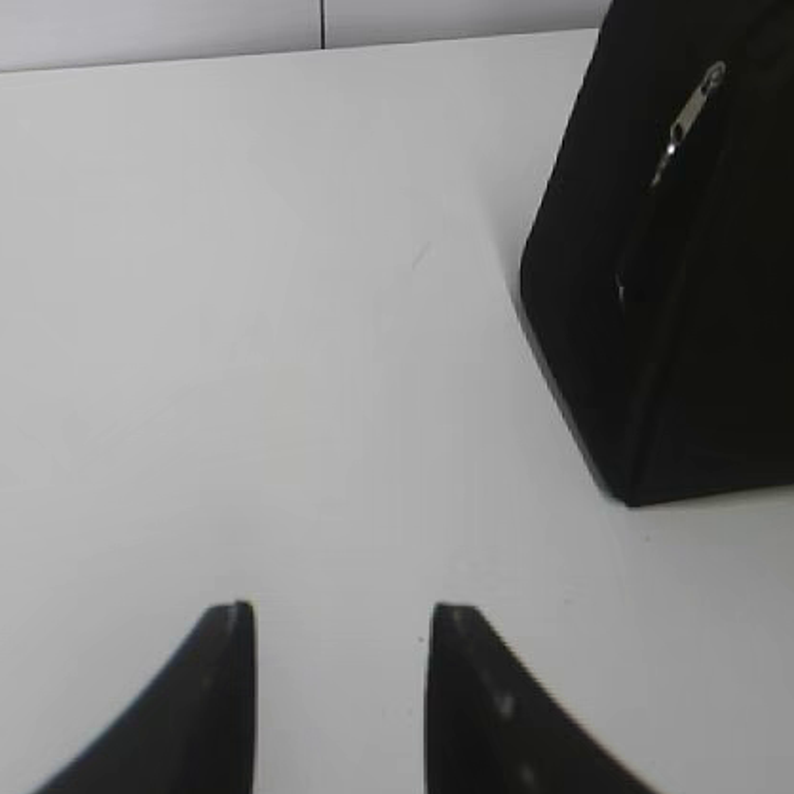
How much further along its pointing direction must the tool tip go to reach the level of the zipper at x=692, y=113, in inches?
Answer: 9.7 in or so.
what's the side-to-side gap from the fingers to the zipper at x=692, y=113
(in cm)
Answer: Probably 12.4 cm right.
